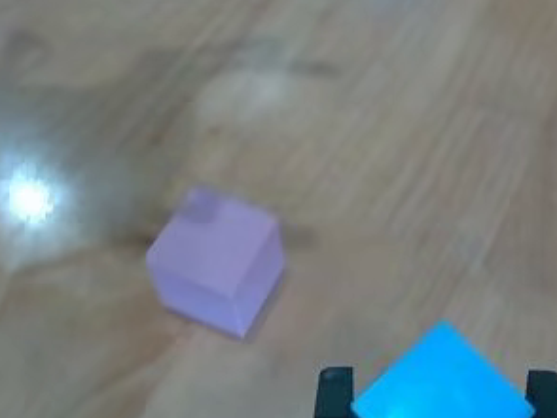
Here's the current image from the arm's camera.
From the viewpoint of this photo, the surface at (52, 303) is 26.0 cm away.
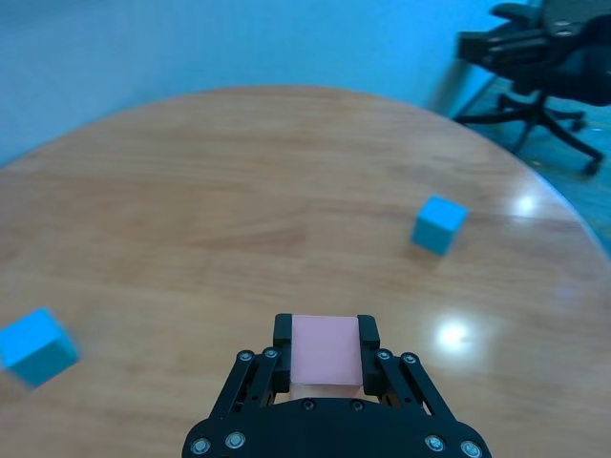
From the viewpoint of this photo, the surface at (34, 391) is 23.4 cm away.
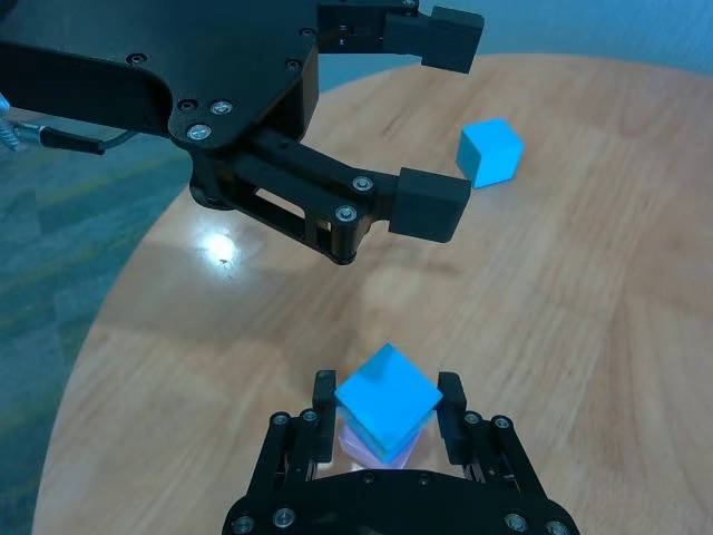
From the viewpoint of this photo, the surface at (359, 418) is 14.9 cm away.
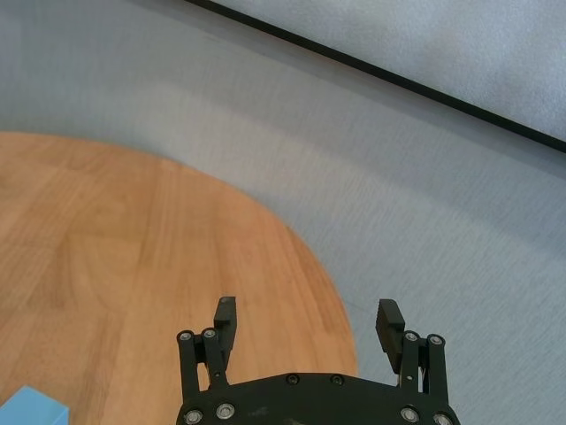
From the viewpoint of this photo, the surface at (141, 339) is 28.6 cm away.
